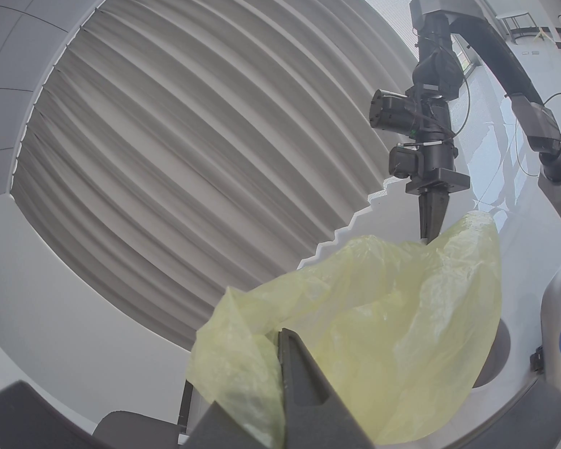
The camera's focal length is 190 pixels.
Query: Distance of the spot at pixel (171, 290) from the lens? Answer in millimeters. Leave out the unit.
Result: 1393
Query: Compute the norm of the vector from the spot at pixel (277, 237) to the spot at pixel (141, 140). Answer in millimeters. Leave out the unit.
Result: 1205
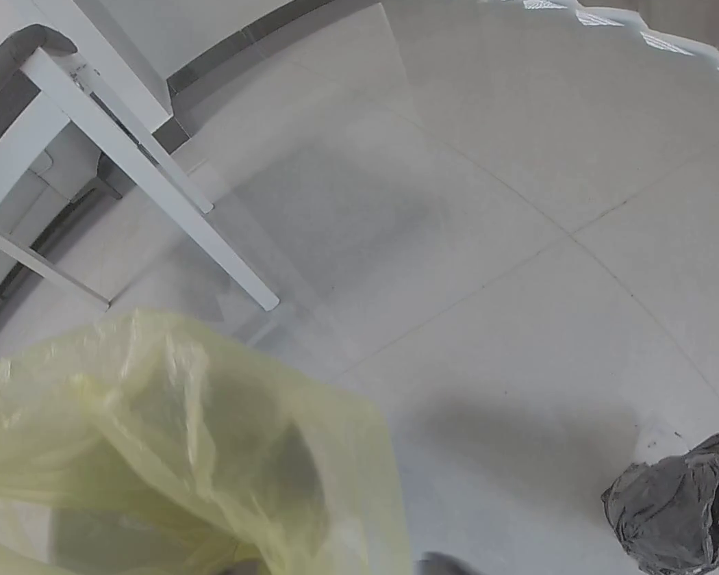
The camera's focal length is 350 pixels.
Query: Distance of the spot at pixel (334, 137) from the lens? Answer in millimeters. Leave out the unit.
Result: 758
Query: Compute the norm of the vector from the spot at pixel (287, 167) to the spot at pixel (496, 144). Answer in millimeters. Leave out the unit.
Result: 409
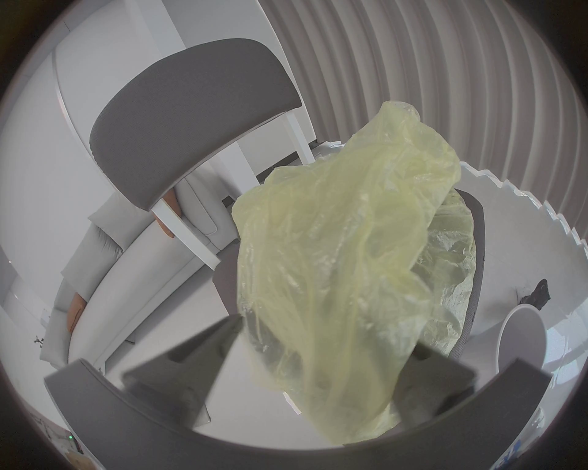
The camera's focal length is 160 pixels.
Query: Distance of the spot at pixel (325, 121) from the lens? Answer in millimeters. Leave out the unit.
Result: 1554
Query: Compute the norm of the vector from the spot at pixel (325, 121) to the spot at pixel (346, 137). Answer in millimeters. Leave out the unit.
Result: 326
